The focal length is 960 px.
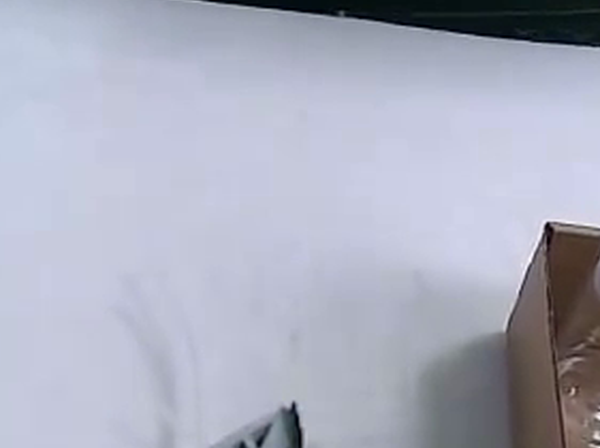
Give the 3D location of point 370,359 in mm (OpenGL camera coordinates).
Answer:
(23, -45, -315)

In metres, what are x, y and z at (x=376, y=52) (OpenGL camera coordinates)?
(0.036, 0.081, -0.450)

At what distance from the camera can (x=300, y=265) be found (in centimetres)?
34.3

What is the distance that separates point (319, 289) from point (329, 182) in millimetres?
57

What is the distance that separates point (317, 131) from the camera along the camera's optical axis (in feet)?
1.311

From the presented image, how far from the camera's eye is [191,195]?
1.192ft

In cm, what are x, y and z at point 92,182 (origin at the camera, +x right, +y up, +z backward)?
(-7.6, 1.5, -36.2)

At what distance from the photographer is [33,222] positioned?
345 millimetres

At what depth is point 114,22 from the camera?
44.0cm

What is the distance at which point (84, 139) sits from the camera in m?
0.380

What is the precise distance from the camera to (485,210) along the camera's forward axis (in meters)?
0.376

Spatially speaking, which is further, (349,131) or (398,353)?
(349,131)

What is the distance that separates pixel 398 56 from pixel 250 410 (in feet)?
0.701

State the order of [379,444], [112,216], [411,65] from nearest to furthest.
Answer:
1. [379,444]
2. [112,216]
3. [411,65]

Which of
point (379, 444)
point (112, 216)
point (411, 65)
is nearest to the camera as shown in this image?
point (379, 444)

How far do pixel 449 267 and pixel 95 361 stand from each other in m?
0.129

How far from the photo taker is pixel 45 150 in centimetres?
37.2

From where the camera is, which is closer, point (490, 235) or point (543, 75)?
point (490, 235)

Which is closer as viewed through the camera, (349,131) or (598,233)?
(598,233)

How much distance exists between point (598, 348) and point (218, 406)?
0.127 meters

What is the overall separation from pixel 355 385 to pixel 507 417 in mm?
50

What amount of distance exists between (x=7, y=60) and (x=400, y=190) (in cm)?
17.2

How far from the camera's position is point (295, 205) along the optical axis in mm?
366
